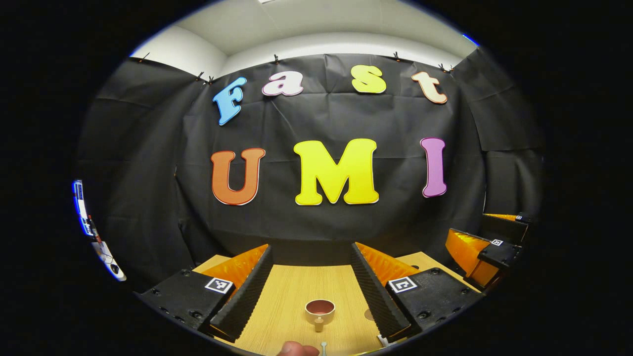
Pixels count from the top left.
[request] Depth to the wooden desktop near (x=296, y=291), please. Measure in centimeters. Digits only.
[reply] 41.7
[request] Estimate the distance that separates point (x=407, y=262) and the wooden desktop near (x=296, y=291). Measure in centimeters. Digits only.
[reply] 48.2
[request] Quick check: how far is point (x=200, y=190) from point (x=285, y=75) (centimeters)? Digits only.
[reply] 76.8
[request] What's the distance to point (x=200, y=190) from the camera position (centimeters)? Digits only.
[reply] 60.4
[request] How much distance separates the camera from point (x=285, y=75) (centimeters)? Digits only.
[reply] 62.8
